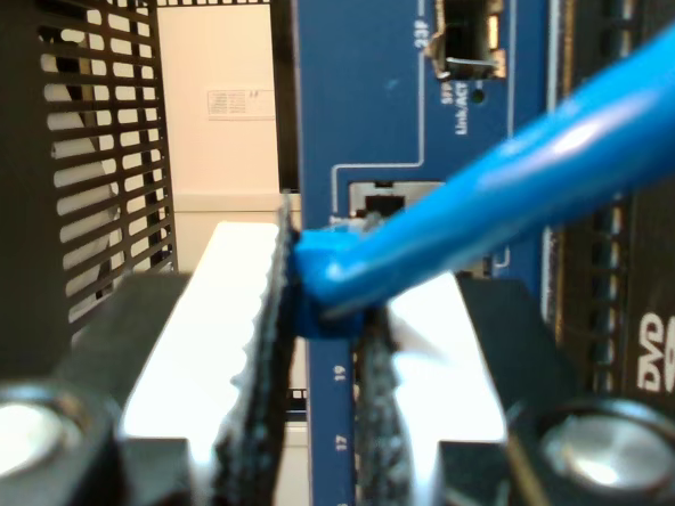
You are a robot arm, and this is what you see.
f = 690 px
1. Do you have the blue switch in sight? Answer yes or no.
yes
